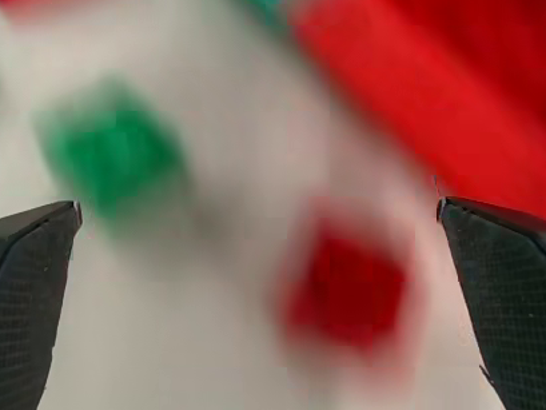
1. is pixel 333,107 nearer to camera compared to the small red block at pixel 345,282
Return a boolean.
False
